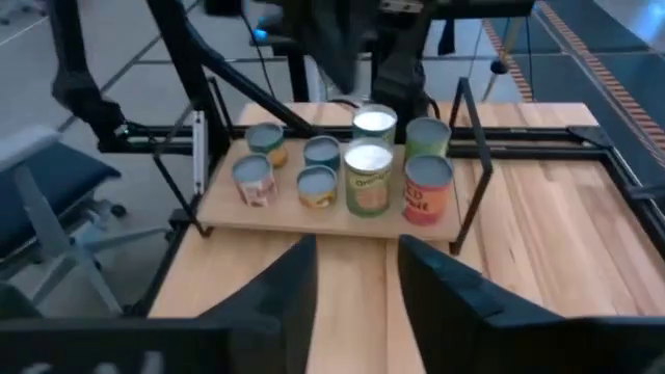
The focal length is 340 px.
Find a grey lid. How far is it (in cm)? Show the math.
Location: (428, 166)
Endpoints: (405, 170), (452, 170)
Apparent span = 452 - 405 = 47 px
True span ≈ 6.1 cm
Depth = focal length · true span / apparent span = 340 · 6.1 / 47 = 44.1 cm
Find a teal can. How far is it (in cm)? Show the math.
Location: (428, 131)
Endpoints: (406, 139), (449, 139)
Apparent span = 449 - 406 = 43 px
True span ≈ 6.2 cm
Depth = focal length · true span / apparent span = 340 · 6.2 / 43 = 49.0 cm
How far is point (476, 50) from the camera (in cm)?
246.8
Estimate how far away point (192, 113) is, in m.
0.625
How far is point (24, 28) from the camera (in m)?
3.530
